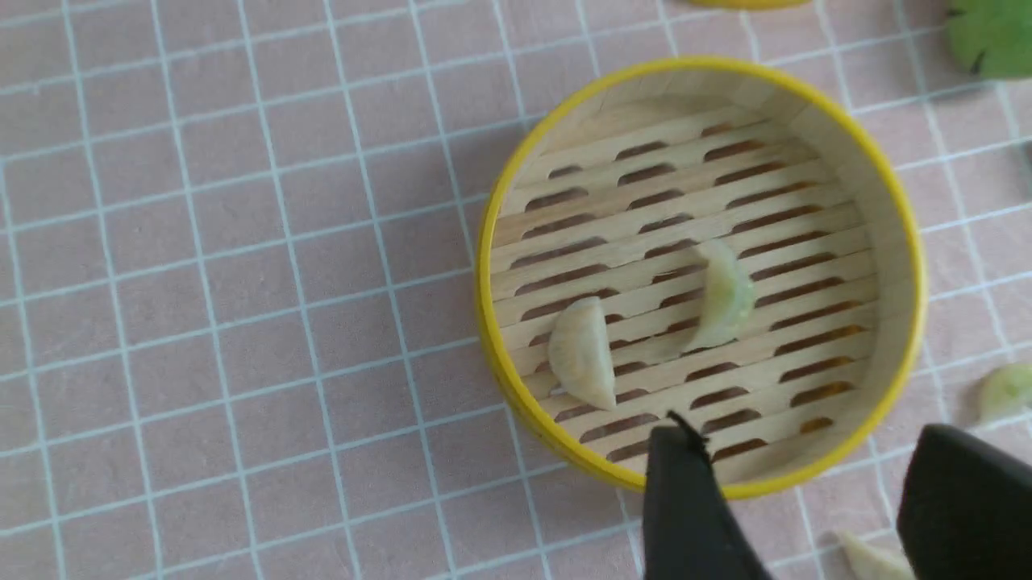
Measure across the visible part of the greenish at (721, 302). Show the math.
Actual span ~ 5.2 cm
Edges: (716, 345), (729, 247)
Span in pixels = sqrt((729 - 716)**2 + (345 - 247)**2) = 99 px
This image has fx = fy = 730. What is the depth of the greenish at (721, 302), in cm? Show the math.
Depth = focal length * actual span / span in pixels = 730 * 5.2 / 99 = 38.3 cm
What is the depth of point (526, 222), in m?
0.393
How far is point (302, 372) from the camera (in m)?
0.394
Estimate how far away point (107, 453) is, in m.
0.381
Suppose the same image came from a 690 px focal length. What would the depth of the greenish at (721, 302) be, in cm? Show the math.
Depth = focal length * actual span / span in pixels = 690 * 5.2 / 99 = 36.2 cm
